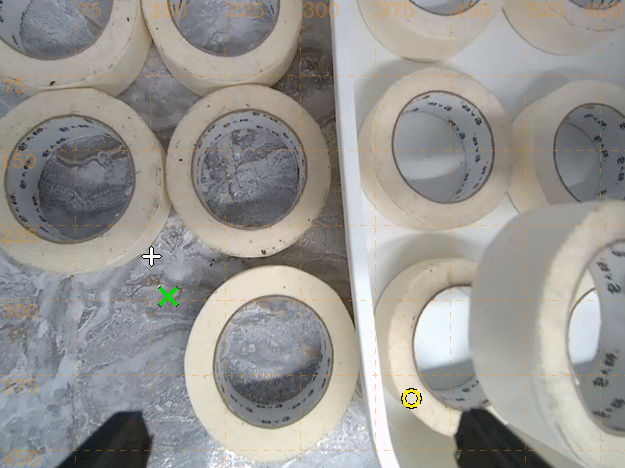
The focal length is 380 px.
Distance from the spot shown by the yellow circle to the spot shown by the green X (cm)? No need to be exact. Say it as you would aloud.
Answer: nineteen centimetres
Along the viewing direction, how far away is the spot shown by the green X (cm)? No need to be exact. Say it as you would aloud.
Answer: twenty-eight centimetres
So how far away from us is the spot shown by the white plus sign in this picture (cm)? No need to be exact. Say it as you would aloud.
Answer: twenty-eight centimetres
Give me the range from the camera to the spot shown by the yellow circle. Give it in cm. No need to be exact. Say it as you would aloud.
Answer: twenty-seven centimetres
